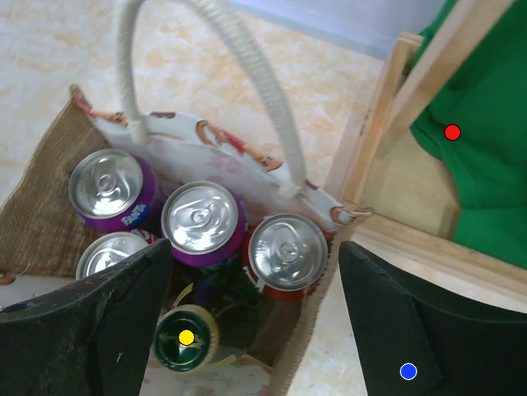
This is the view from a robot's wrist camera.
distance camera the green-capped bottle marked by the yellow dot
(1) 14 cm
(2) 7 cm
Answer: (1)
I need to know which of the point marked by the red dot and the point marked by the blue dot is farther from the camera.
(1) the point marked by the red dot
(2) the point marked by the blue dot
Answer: (1)
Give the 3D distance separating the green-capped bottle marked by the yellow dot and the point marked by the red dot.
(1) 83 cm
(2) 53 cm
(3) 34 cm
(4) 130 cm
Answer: (3)
